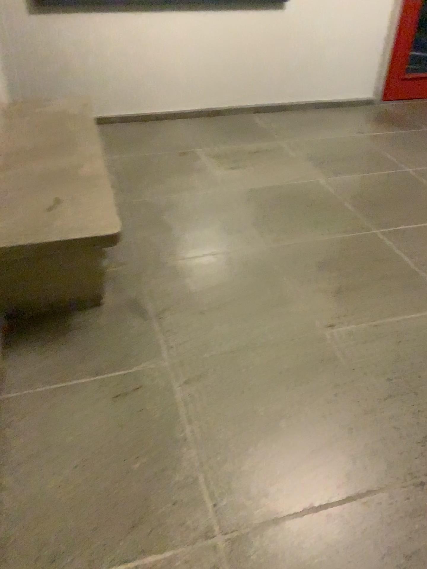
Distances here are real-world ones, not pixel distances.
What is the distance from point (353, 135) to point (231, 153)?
113 cm

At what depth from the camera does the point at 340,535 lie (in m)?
1.35

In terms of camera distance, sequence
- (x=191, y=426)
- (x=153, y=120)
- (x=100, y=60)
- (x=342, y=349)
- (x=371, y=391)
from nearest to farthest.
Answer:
1. (x=191, y=426)
2. (x=371, y=391)
3. (x=342, y=349)
4. (x=100, y=60)
5. (x=153, y=120)

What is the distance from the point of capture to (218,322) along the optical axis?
2.06 m

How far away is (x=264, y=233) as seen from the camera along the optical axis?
2.66m

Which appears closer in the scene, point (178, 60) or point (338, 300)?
point (338, 300)

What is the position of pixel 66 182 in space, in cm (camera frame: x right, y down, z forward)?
(-64, -42, 209)

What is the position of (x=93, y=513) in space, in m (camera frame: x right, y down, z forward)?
(-0.35, 0.69, 1.38)

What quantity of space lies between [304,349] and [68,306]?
104 cm

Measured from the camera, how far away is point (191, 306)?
84.2 inches

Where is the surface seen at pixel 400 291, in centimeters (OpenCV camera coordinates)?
(90, 6, 227)

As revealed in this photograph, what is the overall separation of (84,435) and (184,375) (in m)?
0.42

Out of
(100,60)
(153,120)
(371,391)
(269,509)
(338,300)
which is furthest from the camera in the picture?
(153,120)

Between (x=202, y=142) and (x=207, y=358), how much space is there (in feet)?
7.50

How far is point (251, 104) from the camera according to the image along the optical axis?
14.0 ft

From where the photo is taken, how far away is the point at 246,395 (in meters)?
1.75

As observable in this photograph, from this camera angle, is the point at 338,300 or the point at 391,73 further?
the point at 391,73

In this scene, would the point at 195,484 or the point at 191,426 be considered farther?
the point at 191,426

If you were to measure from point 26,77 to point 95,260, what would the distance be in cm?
238

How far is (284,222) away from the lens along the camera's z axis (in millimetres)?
2766

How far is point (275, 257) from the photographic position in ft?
8.09

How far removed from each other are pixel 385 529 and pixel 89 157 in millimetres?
1946

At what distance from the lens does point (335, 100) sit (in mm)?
4465
